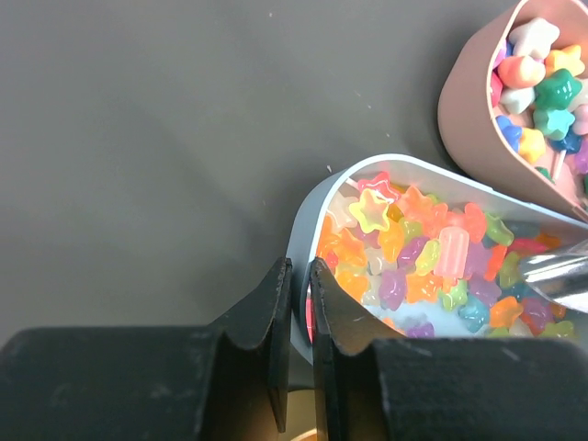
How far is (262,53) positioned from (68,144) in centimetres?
9.5

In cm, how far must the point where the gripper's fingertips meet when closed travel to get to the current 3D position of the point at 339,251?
2.1

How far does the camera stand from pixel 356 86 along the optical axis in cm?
18.9

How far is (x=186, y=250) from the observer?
0.519 feet

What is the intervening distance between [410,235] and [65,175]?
6.03 inches

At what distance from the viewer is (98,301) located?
0.479 feet

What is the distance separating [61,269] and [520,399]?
16.0 cm

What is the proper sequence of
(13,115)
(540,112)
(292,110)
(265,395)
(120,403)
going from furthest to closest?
(540,112)
(292,110)
(13,115)
(265,395)
(120,403)

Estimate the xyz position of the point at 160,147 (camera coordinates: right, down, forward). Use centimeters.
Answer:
(-6.0, -3.2, 15.6)

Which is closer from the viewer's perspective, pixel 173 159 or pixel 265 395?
pixel 265 395

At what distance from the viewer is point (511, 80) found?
196mm

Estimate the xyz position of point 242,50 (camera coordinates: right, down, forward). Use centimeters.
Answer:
(-2.7, -8.1, 17.0)

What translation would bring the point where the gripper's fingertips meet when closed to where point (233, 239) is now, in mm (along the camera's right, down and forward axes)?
(-31, -11, 16)

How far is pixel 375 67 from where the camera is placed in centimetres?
19.3

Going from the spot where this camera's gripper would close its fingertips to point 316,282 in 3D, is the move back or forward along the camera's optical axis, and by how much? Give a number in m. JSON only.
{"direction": "back", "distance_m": 0.034}

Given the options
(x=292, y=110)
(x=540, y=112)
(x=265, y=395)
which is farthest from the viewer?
(x=540, y=112)

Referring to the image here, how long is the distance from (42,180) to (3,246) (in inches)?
1.13

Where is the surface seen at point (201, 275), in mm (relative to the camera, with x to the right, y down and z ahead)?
(-43, 24, 160)

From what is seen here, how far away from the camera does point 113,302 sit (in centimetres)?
14.8

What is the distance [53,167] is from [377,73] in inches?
6.33

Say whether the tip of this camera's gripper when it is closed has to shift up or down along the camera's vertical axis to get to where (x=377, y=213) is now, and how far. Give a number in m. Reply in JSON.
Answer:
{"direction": "up", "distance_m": 0.023}

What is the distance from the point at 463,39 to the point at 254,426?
23.6cm

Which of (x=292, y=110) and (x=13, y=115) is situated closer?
(x=13, y=115)

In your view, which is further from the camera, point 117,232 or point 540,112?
point 540,112

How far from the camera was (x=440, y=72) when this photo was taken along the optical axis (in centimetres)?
20.7

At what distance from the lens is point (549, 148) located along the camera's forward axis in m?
0.228

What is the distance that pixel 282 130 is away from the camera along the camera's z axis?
175mm
